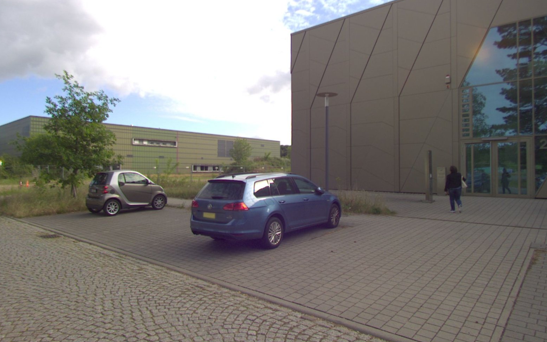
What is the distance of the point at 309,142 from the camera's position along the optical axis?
21843mm

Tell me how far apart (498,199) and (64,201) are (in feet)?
59.2

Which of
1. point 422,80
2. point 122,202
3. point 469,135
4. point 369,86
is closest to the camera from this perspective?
point 122,202

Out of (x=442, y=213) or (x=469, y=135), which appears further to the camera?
(x=469, y=135)

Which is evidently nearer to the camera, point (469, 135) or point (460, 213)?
point (460, 213)

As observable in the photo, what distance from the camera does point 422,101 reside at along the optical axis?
17.6 metres

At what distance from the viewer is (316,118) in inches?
848

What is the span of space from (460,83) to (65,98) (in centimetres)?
1793

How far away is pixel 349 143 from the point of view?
20131 millimetres

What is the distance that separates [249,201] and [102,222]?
6.65m

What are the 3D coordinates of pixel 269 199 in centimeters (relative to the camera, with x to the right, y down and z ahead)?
(-7, 54, 691)

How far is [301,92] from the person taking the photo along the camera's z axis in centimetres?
2220

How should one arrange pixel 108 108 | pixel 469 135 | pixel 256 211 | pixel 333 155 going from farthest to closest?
pixel 333 155 → pixel 469 135 → pixel 108 108 → pixel 256 211

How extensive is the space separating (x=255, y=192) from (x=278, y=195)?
607mm

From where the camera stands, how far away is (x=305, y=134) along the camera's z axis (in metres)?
22.0

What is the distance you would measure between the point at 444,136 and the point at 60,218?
16632mm

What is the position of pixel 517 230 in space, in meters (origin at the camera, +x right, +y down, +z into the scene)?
(5.61, 1.34, 8.33)

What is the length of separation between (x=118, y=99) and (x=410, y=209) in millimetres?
12848

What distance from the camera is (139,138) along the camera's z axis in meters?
71.8

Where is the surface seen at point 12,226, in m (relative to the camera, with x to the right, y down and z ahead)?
(-7.69, 1.60, 10.03)

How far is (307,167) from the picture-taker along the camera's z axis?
22.0 metres

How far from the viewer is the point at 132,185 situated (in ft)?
41.5

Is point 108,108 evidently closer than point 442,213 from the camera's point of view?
No
